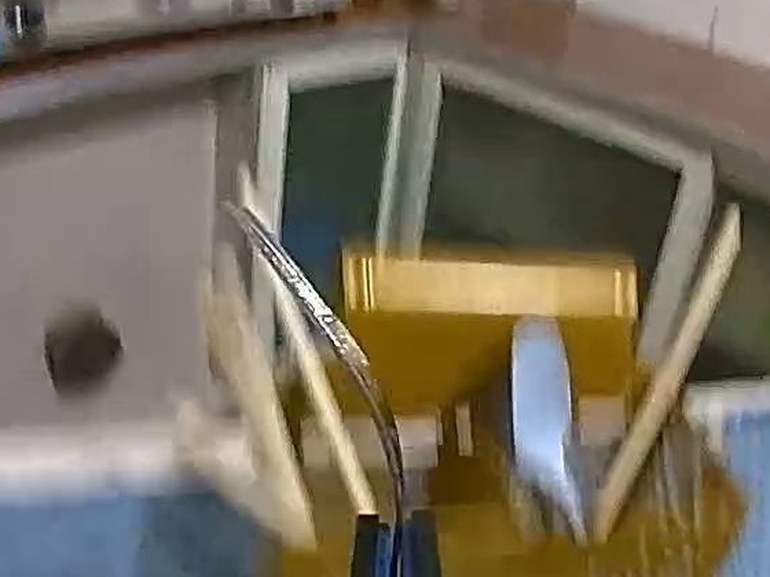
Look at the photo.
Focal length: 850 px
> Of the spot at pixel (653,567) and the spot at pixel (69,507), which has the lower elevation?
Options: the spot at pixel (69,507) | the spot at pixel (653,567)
the spot at pixel (69,507)
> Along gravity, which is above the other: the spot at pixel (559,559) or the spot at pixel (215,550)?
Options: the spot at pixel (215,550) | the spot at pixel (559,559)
the spot at pixel (559,559)
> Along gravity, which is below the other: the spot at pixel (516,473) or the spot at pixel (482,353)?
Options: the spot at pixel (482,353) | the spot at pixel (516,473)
the spot at pixel (516,473)
